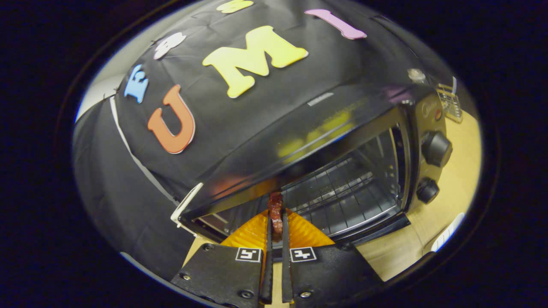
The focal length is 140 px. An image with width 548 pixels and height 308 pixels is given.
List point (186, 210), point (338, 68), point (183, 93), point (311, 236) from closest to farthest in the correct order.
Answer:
point (311, 236), point (186, 210), point (338, 68), point (183, 93)

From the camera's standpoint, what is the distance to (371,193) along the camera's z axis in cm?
19.3

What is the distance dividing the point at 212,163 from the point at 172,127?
27.3cm

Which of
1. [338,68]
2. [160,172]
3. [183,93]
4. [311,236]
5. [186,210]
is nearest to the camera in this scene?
[311,236]

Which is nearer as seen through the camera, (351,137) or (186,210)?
(351,137)

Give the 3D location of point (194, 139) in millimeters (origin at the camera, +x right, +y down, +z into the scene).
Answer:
(-326, -81, 484)

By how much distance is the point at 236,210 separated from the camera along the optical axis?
0.788 ft

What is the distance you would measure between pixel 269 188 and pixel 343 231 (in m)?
0.151

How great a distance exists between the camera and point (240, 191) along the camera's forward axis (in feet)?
0.391

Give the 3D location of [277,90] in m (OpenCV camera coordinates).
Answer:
(0.009, -0.257, 0.415)

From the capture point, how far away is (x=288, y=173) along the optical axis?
0.344 feet

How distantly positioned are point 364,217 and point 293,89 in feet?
1.475

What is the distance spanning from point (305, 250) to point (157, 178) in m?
0.772

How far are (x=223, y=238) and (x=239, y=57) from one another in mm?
612

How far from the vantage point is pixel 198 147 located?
0.490m

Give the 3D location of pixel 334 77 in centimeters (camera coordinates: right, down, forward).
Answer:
(20.6, -31.1, 36.4)

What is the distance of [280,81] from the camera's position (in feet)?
1.312

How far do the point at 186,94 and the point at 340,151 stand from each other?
612 mm

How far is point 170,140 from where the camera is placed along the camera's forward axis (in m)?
0.482

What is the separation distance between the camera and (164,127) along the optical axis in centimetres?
46.1

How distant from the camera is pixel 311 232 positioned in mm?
88

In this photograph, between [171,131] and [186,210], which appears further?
[171,131]

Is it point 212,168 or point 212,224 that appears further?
point 212,168
